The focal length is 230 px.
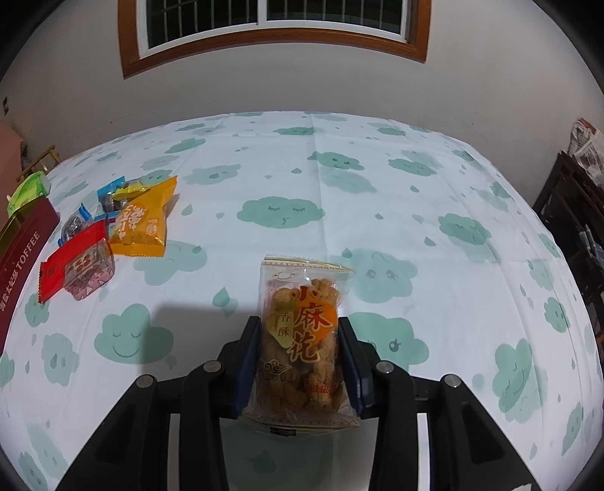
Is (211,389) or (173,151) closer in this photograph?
(211,389)

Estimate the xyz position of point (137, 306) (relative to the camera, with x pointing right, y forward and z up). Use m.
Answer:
(-0.112, 0.133, -0.032)

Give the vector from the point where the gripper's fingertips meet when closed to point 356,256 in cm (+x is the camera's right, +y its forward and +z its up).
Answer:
(4.1, 3.5, 4.0)

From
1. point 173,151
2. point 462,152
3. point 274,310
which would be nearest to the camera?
point 274,310

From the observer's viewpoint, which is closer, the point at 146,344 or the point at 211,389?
the point at 211,389

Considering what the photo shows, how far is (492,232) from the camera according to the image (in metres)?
0.19

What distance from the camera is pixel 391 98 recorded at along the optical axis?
852 mm

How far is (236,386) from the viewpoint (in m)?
0.07

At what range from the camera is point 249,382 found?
0.257ft

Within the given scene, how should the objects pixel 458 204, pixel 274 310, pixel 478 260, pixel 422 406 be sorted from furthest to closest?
1. pixel 458 204
2. pixel 478 260
3. pixel 274 310
4. pixel 422 406

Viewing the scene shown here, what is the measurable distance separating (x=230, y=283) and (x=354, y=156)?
0.23 metres

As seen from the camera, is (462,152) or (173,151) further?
(462,152)

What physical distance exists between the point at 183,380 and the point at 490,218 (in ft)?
1.06

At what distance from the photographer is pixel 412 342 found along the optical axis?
0.12 meters

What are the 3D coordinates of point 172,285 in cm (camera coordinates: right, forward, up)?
(-8.7, 14.5, -1.7)

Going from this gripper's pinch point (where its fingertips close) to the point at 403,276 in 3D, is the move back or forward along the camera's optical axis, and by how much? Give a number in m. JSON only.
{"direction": "forward", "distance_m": 0.024}

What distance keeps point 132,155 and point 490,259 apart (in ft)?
1.76

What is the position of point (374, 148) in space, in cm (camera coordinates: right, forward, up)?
(11.2, 29.5, 16.3)

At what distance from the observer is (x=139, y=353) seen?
11.2 cm

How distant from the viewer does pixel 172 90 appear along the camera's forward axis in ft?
2.65

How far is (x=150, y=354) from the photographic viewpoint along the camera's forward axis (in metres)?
0.11

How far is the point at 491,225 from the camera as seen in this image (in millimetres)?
198

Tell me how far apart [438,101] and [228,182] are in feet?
4.03

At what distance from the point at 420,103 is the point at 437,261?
45.64 inches

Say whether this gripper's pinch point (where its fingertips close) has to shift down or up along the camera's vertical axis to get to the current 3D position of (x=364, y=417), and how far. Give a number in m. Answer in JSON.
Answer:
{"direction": "down", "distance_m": 0.017}

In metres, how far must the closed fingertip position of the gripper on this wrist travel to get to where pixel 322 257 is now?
0.06

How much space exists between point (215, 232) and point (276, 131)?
0.24 m
